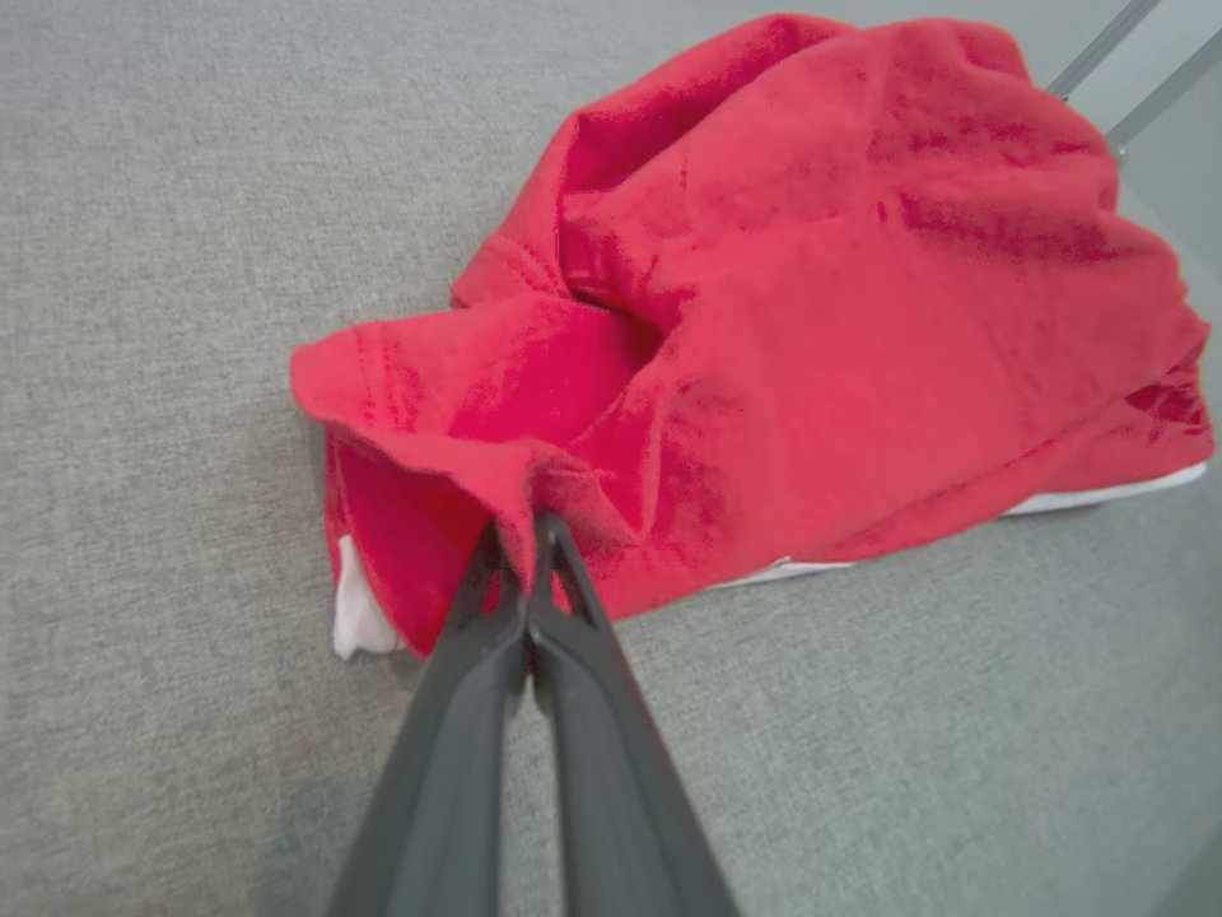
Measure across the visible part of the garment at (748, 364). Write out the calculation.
Actual size: about 13.2 cm
Opposite edges: (671, 62), (799, 560)
Size in pixels = sqrt((799 - 671)^2 + (560 - 62)^2) = 514 px
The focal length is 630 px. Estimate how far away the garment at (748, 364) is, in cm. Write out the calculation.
Depth = focal length * actual size / size in pixels = 630 * 13.2 / 514 = 16.2 cm
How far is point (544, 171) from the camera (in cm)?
15.0
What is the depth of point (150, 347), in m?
0.14
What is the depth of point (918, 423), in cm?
16.4
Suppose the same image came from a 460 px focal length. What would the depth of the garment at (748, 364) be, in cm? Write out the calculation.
Depth = focal length * actual size / size in pixels = 460 * 13.2 / 514 = 11.8 cm
